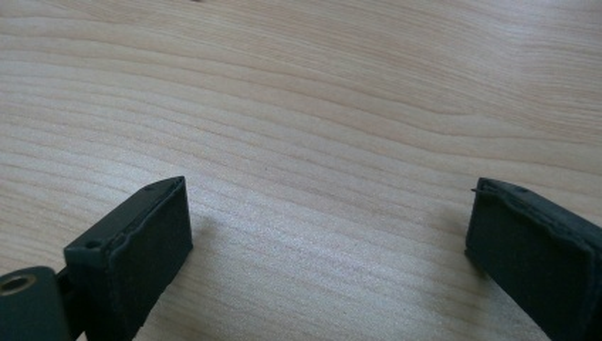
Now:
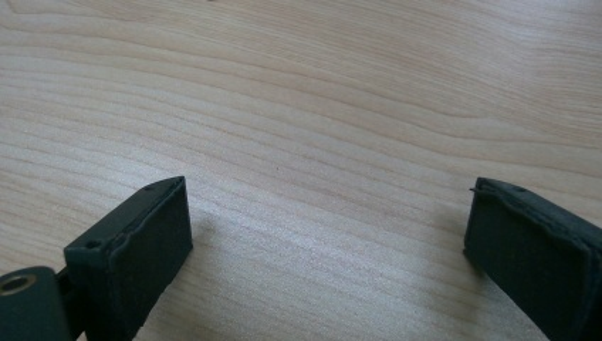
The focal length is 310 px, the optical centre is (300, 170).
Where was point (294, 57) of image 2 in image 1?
[282, 57]
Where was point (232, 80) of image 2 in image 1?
[220, 81]
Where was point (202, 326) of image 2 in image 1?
[191, 327]
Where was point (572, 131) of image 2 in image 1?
[560, 126]
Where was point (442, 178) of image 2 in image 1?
[430, 175]
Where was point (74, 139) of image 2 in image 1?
[62, 143]
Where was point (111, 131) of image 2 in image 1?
[99, 134]
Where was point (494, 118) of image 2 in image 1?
[482, 115]
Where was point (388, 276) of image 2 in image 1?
[377, 274]
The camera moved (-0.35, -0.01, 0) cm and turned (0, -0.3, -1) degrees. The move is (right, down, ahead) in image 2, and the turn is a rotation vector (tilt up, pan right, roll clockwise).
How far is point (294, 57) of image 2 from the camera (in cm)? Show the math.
Same point in image 1: (282, 57)
Lens distortion: small
With the camera's turn undone = (282, 57) rotated by (0, 0.3, 1) degrees = (286, 57)
Shift in x = 286 − 294 = -8 px, too small to triangulate
Depth ≈ 13.5 cm
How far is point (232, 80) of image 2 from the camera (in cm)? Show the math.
Same point in image 1: (220, 81)
Lens distortion: small
With the camera's turn undone = (220, 81) rotated by (0, 0.3, 1) degrees = (223, 80)
Shift in x = 223 − 232 = -9 px, too small to triangulate
Depth ≈ 12.9 cm
